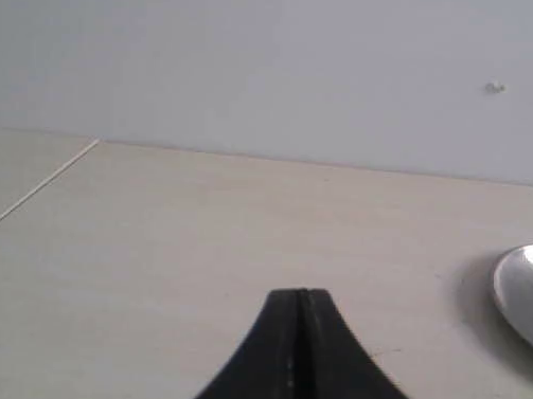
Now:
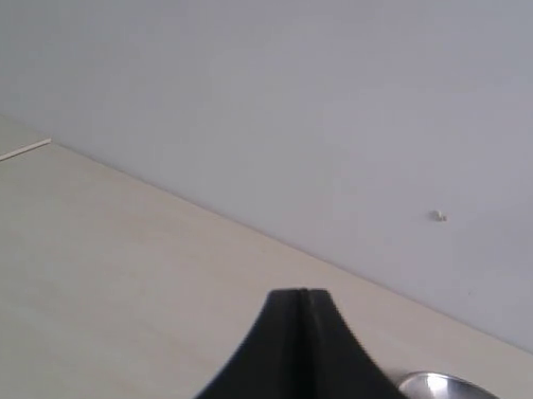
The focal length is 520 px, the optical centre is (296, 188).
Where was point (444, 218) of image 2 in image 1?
[502, 88]
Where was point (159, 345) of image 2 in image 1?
[249, 293]
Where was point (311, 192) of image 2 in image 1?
[354, 107]
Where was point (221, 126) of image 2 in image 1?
[246, 72]
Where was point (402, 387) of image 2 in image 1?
[498, 271]
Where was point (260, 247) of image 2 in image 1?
[321, 177]
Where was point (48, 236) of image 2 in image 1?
[121, 226]
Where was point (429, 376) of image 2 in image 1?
[526, 249]
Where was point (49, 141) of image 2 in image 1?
[97, 141]
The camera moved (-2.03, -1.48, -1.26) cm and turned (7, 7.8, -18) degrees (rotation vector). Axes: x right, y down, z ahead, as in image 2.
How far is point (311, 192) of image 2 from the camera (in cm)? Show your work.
Match in image 1: (354, 107)
Lens distortion: small
Without the rotation = (354, 107) rotated by (-7, -7.8, 18) degrees = (296, 181)
Shift in x = 296 - 311 = -15 px
Pixels from centre = 296 - 296 = 0 px
Depth = (focal length × move right - pixels from centre × move ahead) / shift = (520 × (-2.03) - 0 × (-1.26)) / (-15) = (-1055.6 - 0) / (-15) = -1055.6 / (-15) = 70.4 cm
